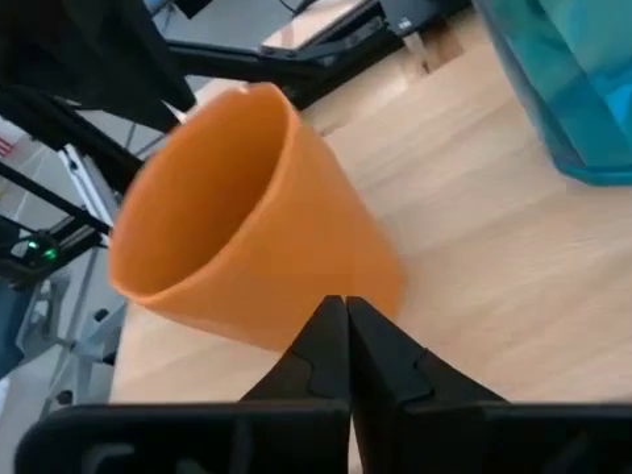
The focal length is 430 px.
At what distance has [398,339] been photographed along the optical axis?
80mm

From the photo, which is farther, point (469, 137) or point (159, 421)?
point (469, 137)

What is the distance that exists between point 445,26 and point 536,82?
23.0cm

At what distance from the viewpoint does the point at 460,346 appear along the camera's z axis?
0.550 feet

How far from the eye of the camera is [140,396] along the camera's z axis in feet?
0.85

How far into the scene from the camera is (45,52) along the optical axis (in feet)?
0.56

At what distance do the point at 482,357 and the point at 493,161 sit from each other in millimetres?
95

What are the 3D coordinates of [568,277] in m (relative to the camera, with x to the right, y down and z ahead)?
(0.094, 0.015, 0.158)

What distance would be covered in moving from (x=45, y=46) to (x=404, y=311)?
0.610 ft

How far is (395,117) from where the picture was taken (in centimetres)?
26.0

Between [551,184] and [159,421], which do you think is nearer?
[159,421]

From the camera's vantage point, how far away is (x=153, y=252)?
0.17m

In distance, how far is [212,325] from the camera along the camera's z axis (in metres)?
0.14

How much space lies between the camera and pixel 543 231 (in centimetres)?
17.2

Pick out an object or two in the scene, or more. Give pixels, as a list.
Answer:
- orange mug [248, 225]

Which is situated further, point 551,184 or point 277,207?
point 551,184

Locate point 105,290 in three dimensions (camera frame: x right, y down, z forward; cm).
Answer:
(-104.0, 26.5, 208.0)

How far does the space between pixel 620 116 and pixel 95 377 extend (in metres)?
1.99
